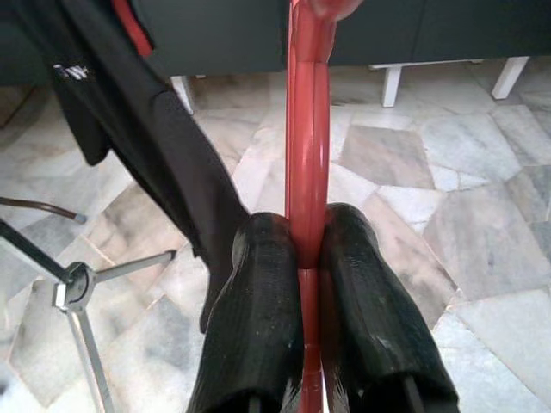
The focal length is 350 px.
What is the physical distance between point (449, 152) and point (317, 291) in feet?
3.645

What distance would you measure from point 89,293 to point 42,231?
589mm

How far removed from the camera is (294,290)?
0.216ft

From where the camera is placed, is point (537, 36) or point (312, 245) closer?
point (312, 245)

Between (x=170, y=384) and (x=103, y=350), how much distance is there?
0.184 m

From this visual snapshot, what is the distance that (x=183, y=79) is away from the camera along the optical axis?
116.8cm

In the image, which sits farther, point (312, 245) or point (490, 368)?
point (490, 368)

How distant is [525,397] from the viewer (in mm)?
666

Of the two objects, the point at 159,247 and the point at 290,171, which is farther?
the point at 159,247

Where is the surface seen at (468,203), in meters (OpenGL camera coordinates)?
(0.518, 0.000, -0.940)

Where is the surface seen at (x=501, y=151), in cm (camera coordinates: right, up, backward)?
(67.4, 15.9, -104.2)

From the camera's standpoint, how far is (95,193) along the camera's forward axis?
108.0 cm

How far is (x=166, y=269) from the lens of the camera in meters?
0.896

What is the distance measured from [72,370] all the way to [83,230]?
39.2cm

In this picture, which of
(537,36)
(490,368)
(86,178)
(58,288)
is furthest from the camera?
(86,178)

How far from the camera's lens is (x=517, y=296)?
2.569 ft

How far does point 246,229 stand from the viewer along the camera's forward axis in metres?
0.085

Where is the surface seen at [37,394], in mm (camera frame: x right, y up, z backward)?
(-521, -412, -736)

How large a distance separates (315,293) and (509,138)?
123.4cm

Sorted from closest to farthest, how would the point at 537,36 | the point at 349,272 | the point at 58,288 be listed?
the point at 349,272
the point at 58,288
the point at 537,36

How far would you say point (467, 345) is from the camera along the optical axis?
0.728 meters

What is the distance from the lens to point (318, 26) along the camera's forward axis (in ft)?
0.239

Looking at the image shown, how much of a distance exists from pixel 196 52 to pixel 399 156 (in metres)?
0.677
